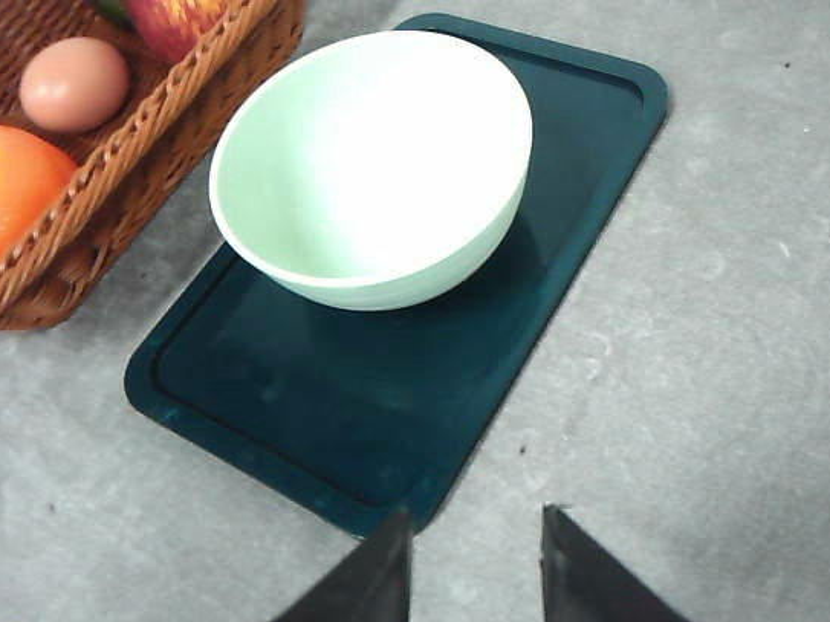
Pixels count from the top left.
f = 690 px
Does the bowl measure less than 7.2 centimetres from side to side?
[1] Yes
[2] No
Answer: [2]
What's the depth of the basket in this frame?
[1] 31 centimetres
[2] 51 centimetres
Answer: [1]
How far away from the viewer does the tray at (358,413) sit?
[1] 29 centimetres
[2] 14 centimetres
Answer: [1]
